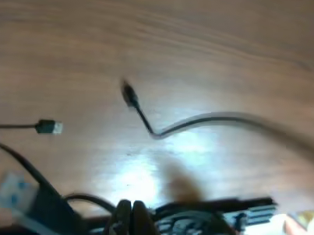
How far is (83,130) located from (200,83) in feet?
0.67

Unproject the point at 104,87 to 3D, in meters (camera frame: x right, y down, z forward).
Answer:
(-0.077, -0.043, 0.361)

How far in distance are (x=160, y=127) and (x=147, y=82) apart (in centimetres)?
8.4

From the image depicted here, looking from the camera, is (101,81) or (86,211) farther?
(86,211)

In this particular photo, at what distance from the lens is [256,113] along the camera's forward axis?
20.05 inches

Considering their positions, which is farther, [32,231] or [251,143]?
[251,143]

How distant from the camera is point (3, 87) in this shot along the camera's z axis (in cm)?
30.6

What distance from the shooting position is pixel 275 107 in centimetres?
52.4

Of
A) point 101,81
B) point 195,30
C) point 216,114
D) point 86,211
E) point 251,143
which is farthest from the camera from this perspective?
point 251,143

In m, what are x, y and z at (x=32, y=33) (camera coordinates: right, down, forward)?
(-0.152, -0.102, 0.298)

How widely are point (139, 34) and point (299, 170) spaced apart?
53.7 cm

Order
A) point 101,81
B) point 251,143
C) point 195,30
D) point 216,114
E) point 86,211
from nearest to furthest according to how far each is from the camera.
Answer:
point 101,81, point 195,30, point 86,211, point 216,114, point 251,143

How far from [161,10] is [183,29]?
0.04 m

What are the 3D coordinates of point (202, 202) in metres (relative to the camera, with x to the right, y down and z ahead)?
(0.096, 0.184, 0.548)

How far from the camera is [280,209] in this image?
685 mm

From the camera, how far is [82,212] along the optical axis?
0.43 m

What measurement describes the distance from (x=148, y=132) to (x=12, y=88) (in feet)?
0.70

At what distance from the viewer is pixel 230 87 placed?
0.46m

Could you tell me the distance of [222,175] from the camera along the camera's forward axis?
0.54 metres

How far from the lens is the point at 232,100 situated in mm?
470

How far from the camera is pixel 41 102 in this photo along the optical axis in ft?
1.09

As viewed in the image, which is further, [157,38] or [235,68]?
[235,68]

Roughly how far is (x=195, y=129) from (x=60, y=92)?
0.799 ft
